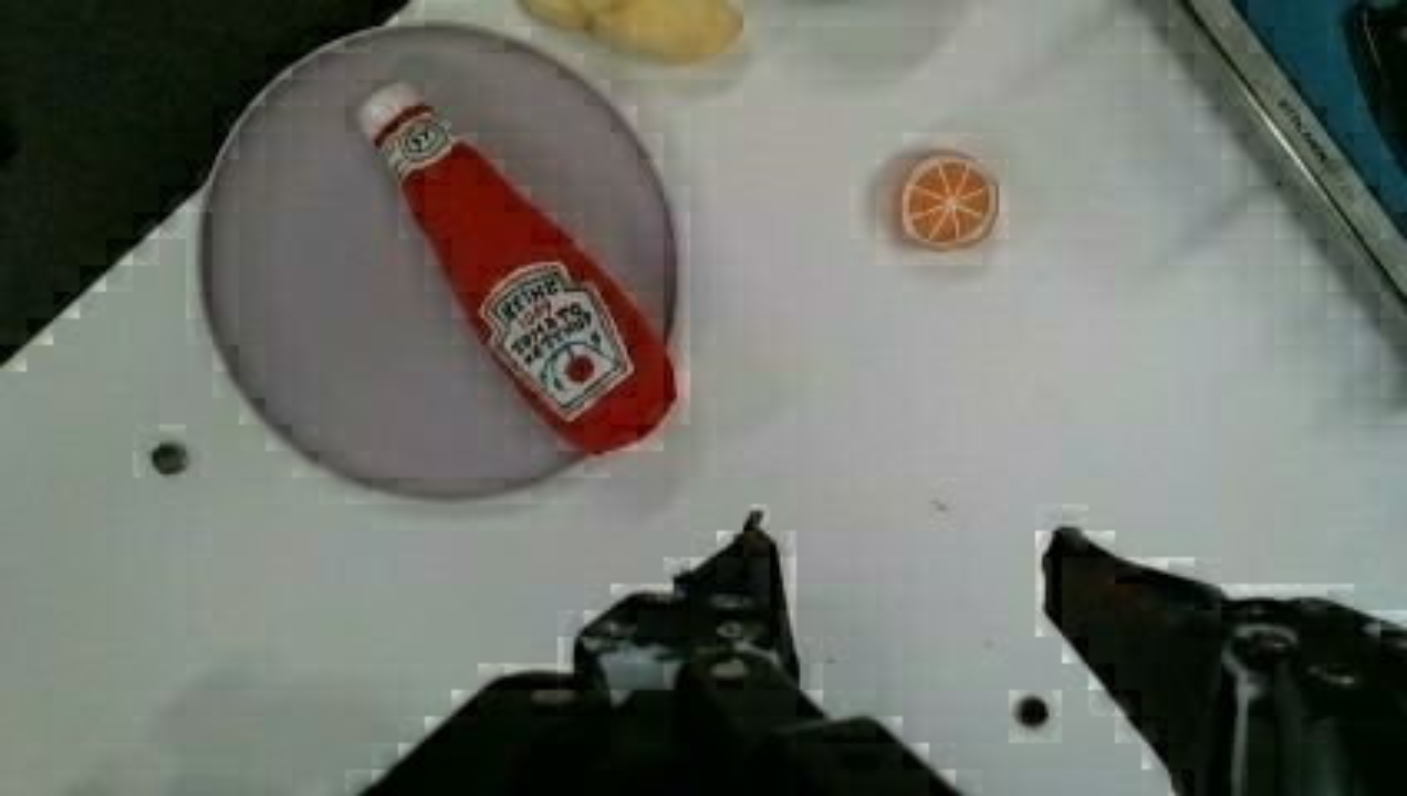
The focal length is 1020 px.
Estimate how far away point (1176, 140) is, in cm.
55.7
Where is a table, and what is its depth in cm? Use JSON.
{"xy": [930, 416], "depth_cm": 55.2}
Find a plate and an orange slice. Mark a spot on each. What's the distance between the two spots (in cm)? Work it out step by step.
Plate: at (300, 333), depth ≈ 52.7 cm
Orange slice: at (947, 200), depth ≈ 54.5 cm
Difference across the image ≈ 34.4 cm
Depth difference = 54.5 − 52.7 = 1.8 cm
Straight-line distance = √(difference across the image² + depth difference²) = √(34.4² + 1.8²) = 34.4 cm
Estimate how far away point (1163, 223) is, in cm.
55.4
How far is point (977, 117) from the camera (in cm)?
55.4
